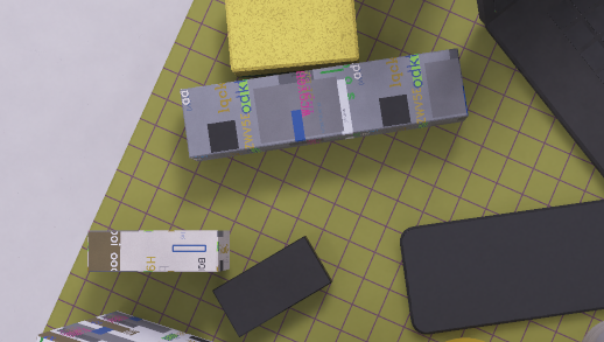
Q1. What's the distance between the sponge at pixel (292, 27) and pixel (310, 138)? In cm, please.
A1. Around 8.0 cm.

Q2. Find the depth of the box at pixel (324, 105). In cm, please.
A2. Around 83.7 cm.

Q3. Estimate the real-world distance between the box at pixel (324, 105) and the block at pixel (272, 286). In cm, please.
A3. Around 13.2 cm.

